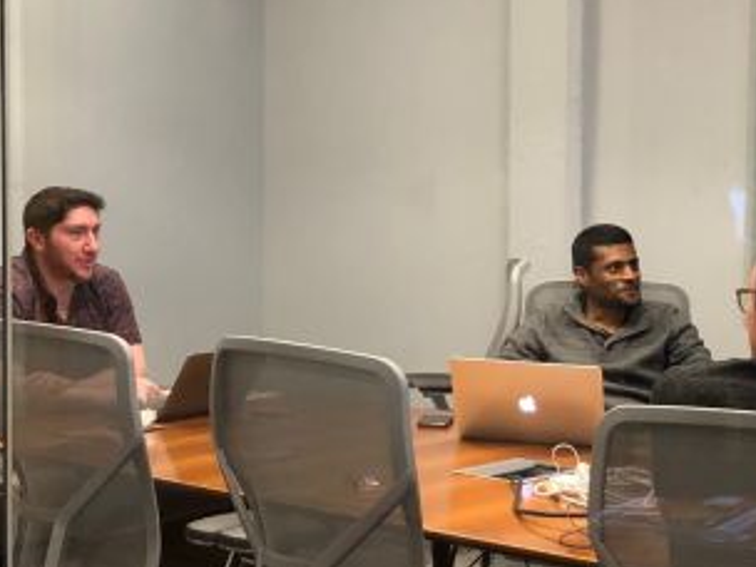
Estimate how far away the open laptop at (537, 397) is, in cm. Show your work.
Endpoints: (452, 398), (606, 408)
Real size: about 16.0 cm
Apparent size = sqrt((606 - 452)^2 + (408 - 398)^2) = 154 px
Focal length: about 1870 px
Depth = focal length * real size / apparent size = 1870 * 16.0 / 154 = 194.3 cm
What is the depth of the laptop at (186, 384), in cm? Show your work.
Endpoints: (189, 355), (188, 419)
Real size: about 8.2 cm
Apparent size = sqrt((189 - 188)^2 + (419 - 355)^2) = 64 px
Depth = focal length * real size / apparent size = 1870 * 8.2 / 64 = 239.6 cm
